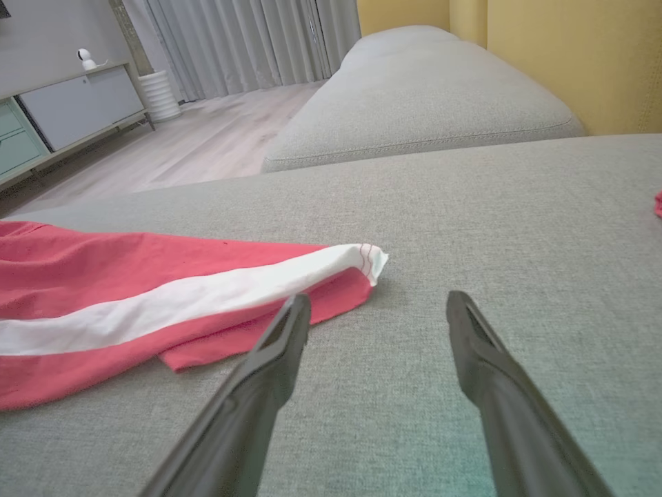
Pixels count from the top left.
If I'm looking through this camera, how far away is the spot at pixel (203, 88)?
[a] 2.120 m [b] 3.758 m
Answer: [b] 3.758 m
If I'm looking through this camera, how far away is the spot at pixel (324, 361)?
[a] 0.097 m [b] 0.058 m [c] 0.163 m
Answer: [c] 0.163 m
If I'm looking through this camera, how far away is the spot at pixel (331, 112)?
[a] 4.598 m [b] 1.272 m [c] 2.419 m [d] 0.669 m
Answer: [d] 0.669 m
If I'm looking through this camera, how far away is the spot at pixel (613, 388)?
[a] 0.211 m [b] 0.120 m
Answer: [b] 0.120 m
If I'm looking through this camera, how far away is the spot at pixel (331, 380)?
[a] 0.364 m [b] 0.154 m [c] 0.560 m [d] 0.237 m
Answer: [b] 0.154 m
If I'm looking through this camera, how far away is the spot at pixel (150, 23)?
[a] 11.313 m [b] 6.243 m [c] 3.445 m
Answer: [c] 3.445 m
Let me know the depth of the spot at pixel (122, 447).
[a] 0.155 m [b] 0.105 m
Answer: [a] 0.155 m
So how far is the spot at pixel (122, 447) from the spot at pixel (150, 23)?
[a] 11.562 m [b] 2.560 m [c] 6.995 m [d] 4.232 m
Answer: [d] 4.232 m
